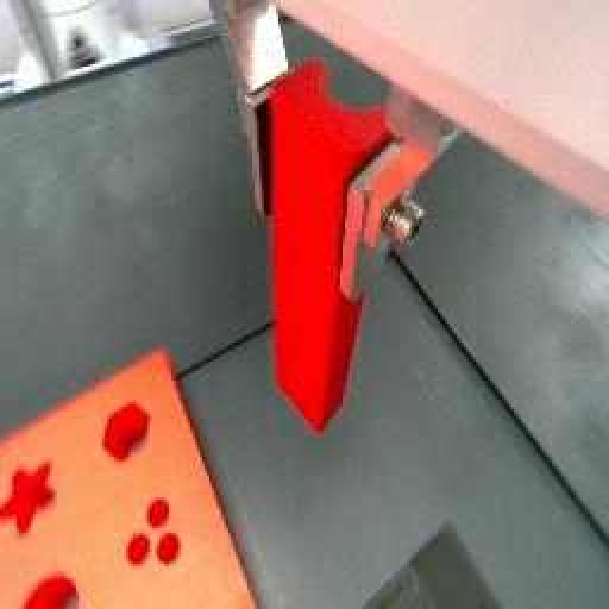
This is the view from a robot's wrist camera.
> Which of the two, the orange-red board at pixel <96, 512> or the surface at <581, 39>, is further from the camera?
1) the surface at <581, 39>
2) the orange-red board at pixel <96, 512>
2) the orange-red board at pixel <96, 512>
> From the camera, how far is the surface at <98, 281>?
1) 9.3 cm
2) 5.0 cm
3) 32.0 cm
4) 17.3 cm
3) 32.0 cm
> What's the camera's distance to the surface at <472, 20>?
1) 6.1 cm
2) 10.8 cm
1) 6.1 cm
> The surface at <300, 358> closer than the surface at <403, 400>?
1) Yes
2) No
1) Yes
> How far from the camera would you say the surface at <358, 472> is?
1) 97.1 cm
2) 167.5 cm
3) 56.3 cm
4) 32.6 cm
4) 32.6 cm
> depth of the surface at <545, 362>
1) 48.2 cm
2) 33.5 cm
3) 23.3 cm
2) 33.5 cm
